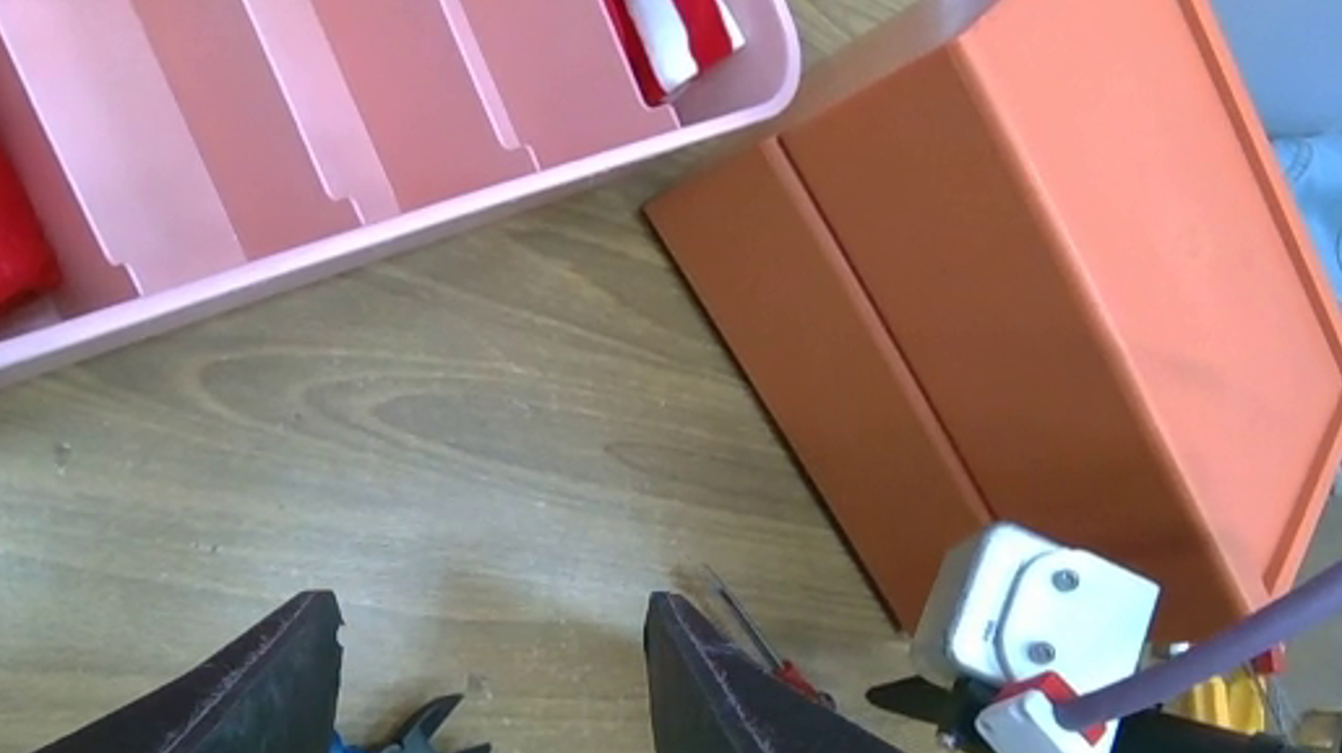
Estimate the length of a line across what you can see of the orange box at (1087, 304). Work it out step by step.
True size ≈ 21.1 cm
Edges: (809, 471), (1285, 186)
Size in the image = √((1285 − 809)² + (471 − 186)²) = 555 px
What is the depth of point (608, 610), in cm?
38.0
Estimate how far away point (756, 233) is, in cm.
37.4
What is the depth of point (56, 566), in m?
0.282
